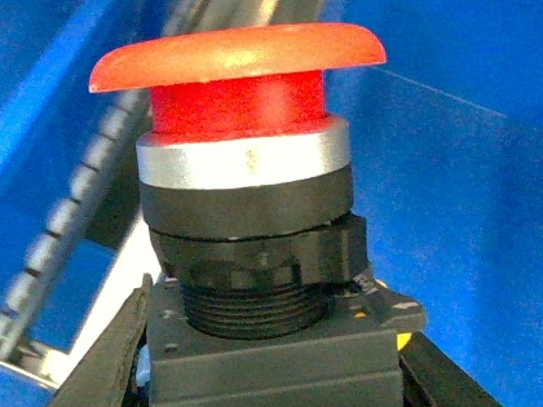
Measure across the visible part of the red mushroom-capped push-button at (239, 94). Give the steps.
Actual size ≈ 1.4 cm
Endpoints: (233, 29), (243, 137)
Size in the image = √((243 - 233)² + (137 - 29)²) = 108 px
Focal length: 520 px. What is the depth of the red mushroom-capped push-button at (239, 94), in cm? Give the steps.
Distance = focal length · actual size / size in the image = 520 · 1.4 / 108 = 6.7 cm
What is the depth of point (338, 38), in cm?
6.6
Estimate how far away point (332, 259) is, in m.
0.069
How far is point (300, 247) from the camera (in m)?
0.068
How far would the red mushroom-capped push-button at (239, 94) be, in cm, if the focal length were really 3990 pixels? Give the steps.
Distance = focal length · actual size / size in the image = 3990 · 1.4 / 108 = 51.7 cm
